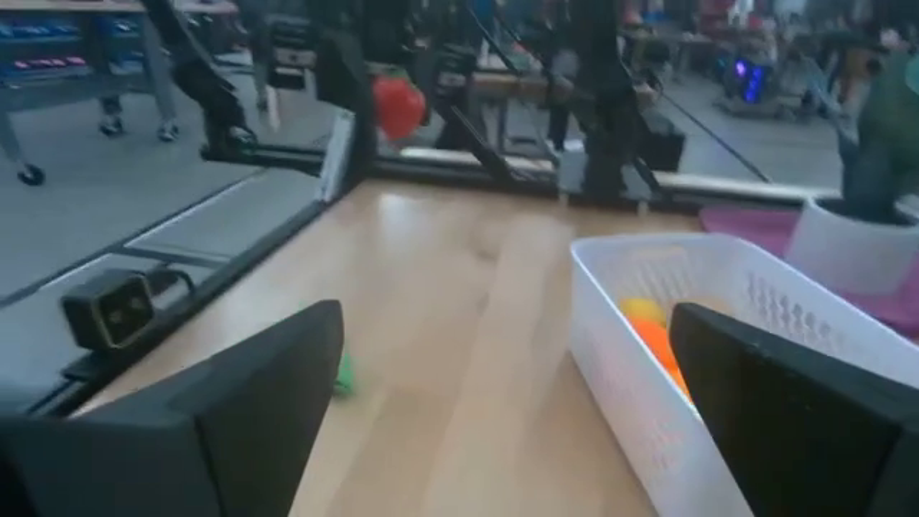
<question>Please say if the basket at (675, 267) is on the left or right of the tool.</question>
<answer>right</answer>
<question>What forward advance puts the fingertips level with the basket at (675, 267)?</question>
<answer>24.2 cm</answer>
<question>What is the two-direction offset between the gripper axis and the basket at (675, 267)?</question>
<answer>15.9 cm to the right; 8.1 cm down</answer>
